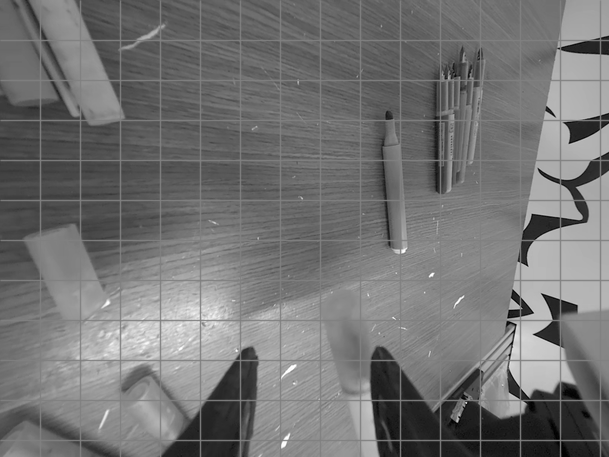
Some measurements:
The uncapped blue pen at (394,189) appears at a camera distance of 0.223 meters.
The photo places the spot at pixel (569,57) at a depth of 0.491 meters.
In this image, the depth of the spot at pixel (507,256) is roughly 0.491 meters.
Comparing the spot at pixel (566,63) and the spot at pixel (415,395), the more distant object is the spot at pixel (566,63).
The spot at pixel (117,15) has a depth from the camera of 0.107 meters.
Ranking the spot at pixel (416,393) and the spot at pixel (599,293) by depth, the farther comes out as the spot at pixel (599,293).
